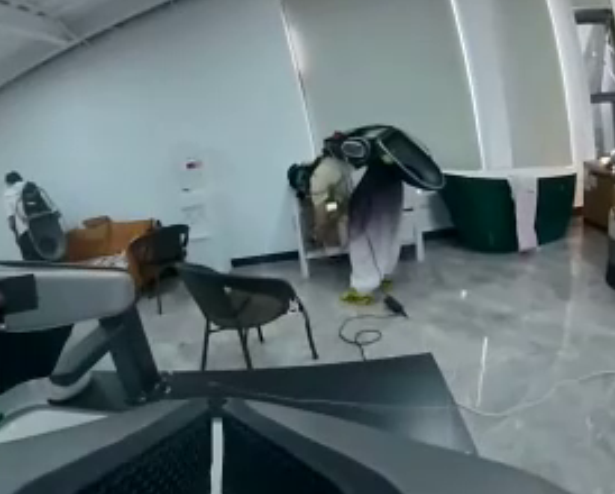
Operator: Straight-line distance, pixel column 274, row 241 to pixel column 200, row 160? (in meters) Roughly is fine. Leave out the unit.
Robot: 1.0
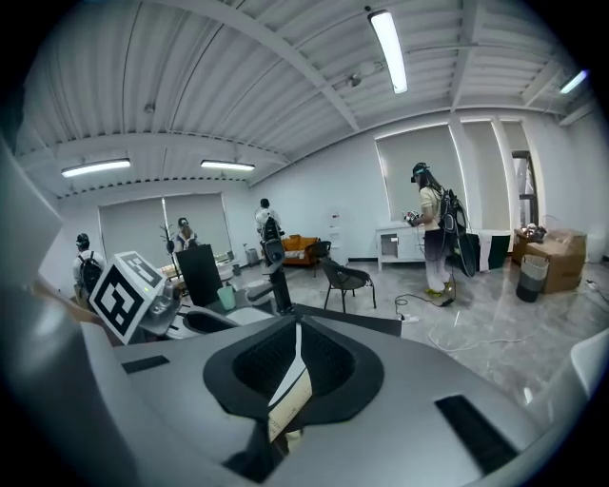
Operator: Straight-line distance, pixel column 174, row 308 to pixel column 335, row 198? (in meters) Roughly is fine. Leave out the unit.
Robot: 3.3
